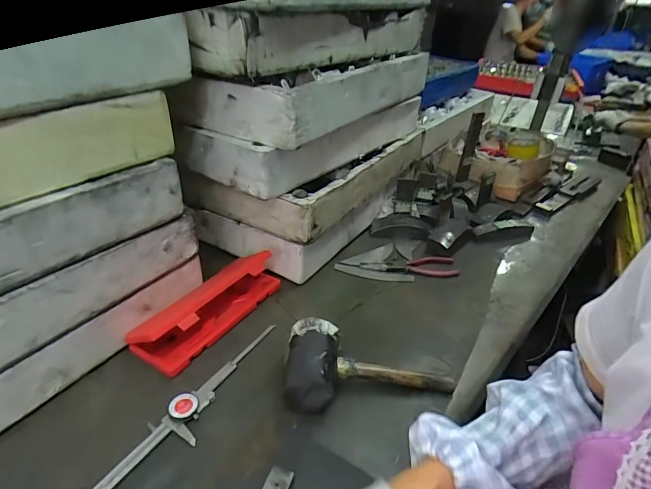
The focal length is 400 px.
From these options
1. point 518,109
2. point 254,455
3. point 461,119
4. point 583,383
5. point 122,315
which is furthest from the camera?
point 518,109

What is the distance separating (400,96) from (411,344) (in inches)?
22.50

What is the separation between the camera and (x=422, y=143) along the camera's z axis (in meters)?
1.117

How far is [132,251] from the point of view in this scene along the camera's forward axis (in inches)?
22.21

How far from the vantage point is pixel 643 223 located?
1.206 m

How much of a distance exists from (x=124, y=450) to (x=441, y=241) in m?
0.693

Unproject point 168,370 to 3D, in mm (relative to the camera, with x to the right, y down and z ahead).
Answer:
(-224, 179, 572)

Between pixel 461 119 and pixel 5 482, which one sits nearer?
pixel 5 482

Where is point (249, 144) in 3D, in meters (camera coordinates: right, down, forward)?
(-0.122, -0.160, 0.648)

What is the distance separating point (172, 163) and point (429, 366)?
1.602 ft

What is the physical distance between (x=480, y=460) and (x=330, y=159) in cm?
56.6

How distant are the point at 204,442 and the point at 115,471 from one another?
0.100 m

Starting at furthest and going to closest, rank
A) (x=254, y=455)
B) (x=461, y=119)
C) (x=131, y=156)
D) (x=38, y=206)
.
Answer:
(x=461, y=119) > (x=131, y=156) > (x=254, y=455) > (x=38, y=206)

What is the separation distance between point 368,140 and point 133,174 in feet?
1.680

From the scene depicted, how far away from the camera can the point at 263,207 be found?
0.719 m

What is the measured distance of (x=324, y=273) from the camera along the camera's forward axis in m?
0.797

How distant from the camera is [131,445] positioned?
0.494 m

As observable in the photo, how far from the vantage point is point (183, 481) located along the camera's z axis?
451 mm

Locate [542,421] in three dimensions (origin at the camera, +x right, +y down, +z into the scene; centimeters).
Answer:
(20.0, 16.3, 37.0)

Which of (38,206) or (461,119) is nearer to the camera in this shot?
(38,206)

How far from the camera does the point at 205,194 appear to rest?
0.775m

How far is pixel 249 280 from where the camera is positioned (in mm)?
727

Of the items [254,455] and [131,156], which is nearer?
[254,455]
